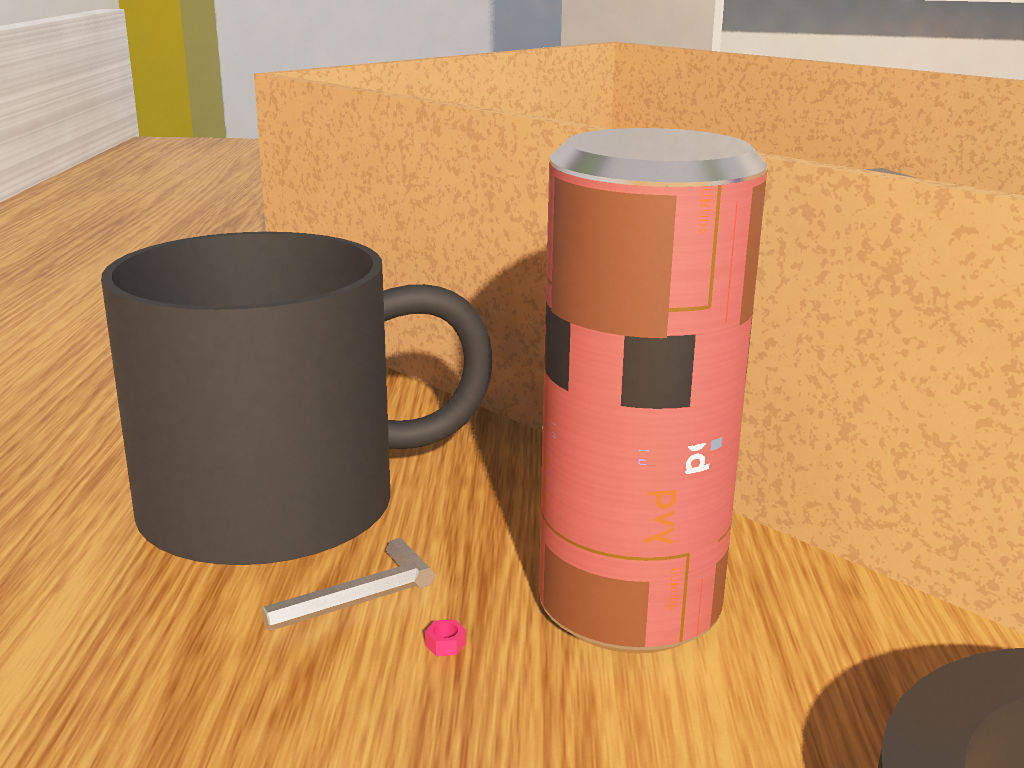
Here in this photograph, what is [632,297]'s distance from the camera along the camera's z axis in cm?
25.4

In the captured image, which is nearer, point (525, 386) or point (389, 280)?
point (525, 386)

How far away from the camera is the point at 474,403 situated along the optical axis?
373 millimetres

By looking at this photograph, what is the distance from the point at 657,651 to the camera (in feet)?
0.970

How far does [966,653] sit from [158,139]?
35.39 inches

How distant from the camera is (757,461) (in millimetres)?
356

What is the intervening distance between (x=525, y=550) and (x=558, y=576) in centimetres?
5.0

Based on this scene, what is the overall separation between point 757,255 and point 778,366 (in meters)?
0.082

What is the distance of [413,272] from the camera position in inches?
17.98

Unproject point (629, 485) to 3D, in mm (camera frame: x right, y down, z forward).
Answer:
(29, 25, 272)

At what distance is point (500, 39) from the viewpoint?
3715mm

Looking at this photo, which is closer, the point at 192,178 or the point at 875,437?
the point at 875,437

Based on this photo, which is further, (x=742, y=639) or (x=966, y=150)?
(x=966, y=150)

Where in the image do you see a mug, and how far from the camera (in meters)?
(267, 390), 0.315 meters

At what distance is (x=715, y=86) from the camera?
2.044ft

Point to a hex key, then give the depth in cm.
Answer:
(353, 589), 31.3 cm

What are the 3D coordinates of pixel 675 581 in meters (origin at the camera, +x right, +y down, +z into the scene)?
(0.043, 0.052, 0.284)

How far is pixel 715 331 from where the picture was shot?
0.851ft

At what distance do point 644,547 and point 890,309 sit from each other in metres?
0.102
